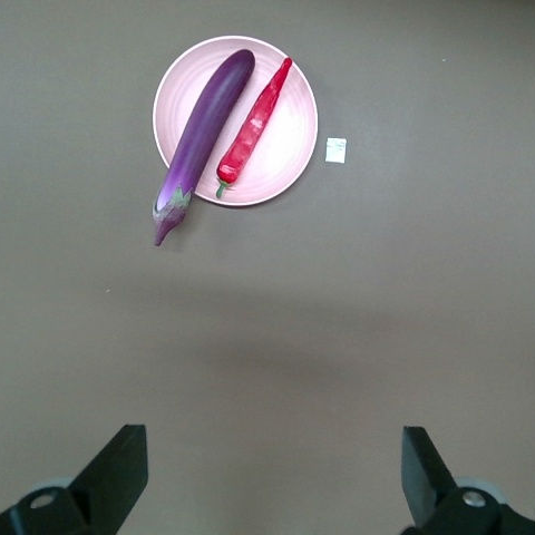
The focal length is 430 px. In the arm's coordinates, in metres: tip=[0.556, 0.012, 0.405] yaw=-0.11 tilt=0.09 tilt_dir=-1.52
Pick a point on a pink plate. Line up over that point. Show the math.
Pink plate: pixel (290, 155)
Where the gripper would land: (291, 266)
Gap right in the picture ~ 0.003 m
Gap up in the picture ~ 0.140 m
Picture right, in the arm's axes = (cos(yaw), sin(yaw)) = (cos(-0.11), sin(-0.11)) = (0.994, -0.110)
Picture up, in the arm's axes = (-sin(yaw), cos(yaw)) = (0.110, 0.994)
Move = gap right * picture right + gap up * picture up = 0.003 * (0.994, -0.110) + 0.140 * (0.110, 0.994) = (0.018, 0.139) m
Target = tip + move = (0.556, 0.012) + (0.018, 0.139) = (0.574, 0.151) m
Length of the move = sqrt(0.018**2 + 0.139**2) = 0.140 m
Lined up before moving (within 0.02 m)? 0.140 >= 0.02, so no
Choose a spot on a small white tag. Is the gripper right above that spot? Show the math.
Small white tag: pixel (334, 151)
Where the gripper would land: (291, 266)
Gap right in the picture ~ 0.059 m
Gap up in the picture ~ 0.145 m
Picture right, in the arm's axes = (cos(yaw), sin(yaw)) = (cos(-0.11), sin(-0.11)) = (0.994, -0.110)
Picture up, in the arm's axes = (-sin(yaw), cos(yaw)) = (0.110, 0.994)
Move = gap right * picture right + gap up * picture up = 0.059 * (0.994, -0.110) + 0.145 * (0.110, 0.994) = (0.075, 0.138) m
Target = tip + move = (0.556, 0.012) + (0.075, 0.138) = (0.631, 0.150) m
Length of the move = sqrt(0.075**2 + 0.138**2) = 0.157 m
Lined up (within 0.02 m)? 0.157 >= 0.02, so no
